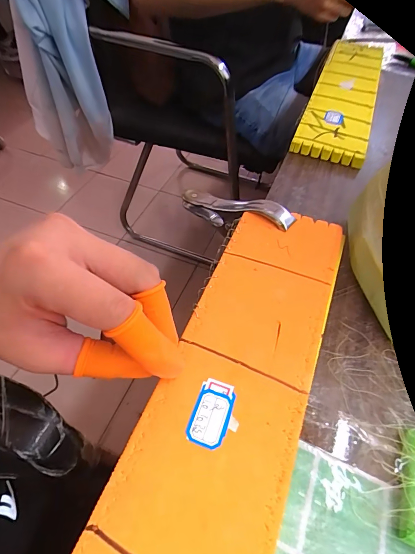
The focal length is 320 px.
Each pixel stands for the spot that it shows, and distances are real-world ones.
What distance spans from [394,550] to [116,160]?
4.804 ft

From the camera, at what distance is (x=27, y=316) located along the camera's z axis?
15.7 centimetres

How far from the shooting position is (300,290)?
0.224 meters

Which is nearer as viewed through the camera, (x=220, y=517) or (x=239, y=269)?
(x=220, y=517)

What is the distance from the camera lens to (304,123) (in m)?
0.389

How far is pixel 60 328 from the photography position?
0.178 metres

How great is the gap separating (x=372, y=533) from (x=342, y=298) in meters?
0.145

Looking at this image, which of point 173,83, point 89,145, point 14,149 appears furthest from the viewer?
point 14,149

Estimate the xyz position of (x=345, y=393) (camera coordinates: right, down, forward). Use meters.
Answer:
(0.089, 0.075, 0.209)

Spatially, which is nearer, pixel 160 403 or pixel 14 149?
pixel 160 403

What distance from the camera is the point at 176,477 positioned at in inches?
6.15

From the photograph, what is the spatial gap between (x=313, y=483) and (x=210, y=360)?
0.285ft

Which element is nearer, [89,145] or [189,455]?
[189,455]

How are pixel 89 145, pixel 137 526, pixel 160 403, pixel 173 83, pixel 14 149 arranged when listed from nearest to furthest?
pixel 137 526 → pixel 160 403 → pixel 173 83 → pixel 89 145 → pixel 14 149

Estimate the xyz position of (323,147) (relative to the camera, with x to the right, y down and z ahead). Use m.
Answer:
(0.129, -0.144, 0.360)

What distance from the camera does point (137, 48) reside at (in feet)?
2.261

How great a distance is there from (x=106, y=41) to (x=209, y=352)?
0.776 metres

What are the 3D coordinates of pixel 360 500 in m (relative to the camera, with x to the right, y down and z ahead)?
(0.082, 0.120, 0.174)

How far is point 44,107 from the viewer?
85.7 cm

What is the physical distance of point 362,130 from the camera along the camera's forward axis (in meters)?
0.383

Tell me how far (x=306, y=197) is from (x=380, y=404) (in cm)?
20.0

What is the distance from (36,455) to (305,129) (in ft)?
1.340

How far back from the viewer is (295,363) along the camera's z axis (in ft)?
0.626
